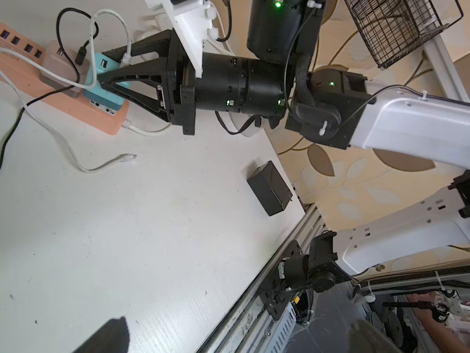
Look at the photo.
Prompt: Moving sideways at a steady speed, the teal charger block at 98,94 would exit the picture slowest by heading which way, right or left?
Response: Right

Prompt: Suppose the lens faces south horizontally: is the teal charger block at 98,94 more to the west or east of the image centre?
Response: East

